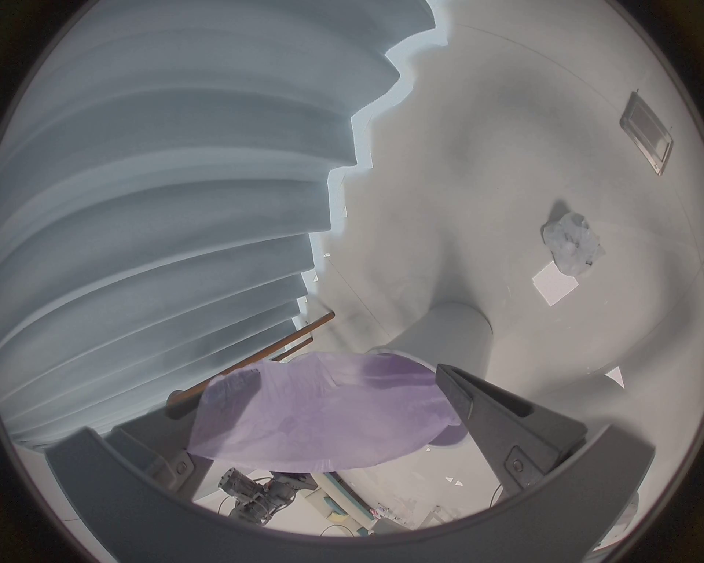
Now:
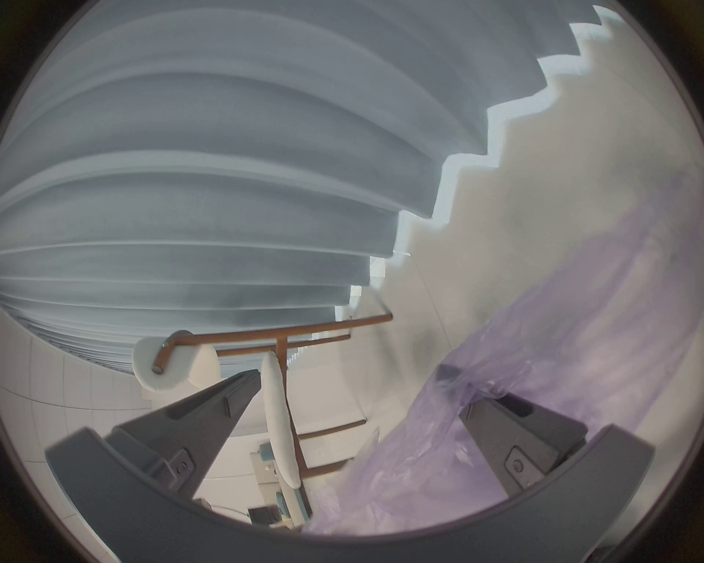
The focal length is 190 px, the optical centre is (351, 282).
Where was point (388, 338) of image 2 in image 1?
[339, 331]
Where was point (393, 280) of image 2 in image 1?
[324, 282]
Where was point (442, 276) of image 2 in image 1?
[355, 272]
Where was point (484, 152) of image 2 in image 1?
[353, 162]
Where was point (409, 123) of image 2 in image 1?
[277, 166]
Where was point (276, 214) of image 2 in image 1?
[205, 277]
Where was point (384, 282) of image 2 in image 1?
[318, 285]
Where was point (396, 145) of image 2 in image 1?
[273, 188]
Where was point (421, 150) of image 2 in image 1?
[298, 180]
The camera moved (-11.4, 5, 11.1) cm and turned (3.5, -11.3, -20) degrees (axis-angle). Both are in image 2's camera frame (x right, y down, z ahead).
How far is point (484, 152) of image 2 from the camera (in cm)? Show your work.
In image 1: (353, 162)
Lens distortion: too large to triangulate
Depth ≈ 33.0 cm
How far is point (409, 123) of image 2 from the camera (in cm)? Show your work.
In image 1: (277, 166)
Lens distortion: too large to triangulate
Depth ≈ 30.8 cm
